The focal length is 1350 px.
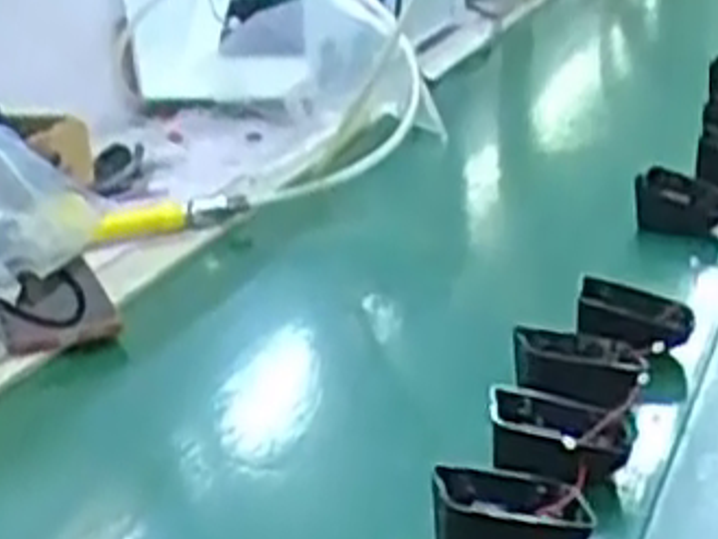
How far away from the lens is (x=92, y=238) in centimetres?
109.0

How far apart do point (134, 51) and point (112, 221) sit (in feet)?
1.469

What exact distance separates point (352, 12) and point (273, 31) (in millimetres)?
166

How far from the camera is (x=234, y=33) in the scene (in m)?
1.525

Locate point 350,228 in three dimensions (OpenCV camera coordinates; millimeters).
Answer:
(-8, -36, 1171)

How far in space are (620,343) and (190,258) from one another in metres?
0.435

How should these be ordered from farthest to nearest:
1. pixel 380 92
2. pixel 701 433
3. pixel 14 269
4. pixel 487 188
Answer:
pixel 487 188 → pixel 380 92 → pixel 14 269 → pixel 701 433

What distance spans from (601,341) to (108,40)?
87.1cm

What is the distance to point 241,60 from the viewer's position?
150.8cm

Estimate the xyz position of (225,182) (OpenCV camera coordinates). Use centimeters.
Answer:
(-12.5, -8.2, 125.8)

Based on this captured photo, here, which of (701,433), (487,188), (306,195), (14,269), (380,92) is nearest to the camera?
(701,433)

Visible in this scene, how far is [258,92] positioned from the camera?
1.498m

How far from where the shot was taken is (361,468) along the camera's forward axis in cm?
116.9

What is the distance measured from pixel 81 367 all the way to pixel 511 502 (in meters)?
0.387

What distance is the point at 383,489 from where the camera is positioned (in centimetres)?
117.8

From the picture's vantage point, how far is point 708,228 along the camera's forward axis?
41.13 inches

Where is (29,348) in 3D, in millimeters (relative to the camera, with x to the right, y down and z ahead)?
(-215, 51, 866)

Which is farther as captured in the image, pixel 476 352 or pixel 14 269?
pixel 476 352

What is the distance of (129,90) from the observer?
1.515 meters

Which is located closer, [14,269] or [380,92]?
[14,269]

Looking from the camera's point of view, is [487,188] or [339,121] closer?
[339,121]

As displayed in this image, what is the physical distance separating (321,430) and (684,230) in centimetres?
34.0

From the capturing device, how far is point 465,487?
2.013 ft
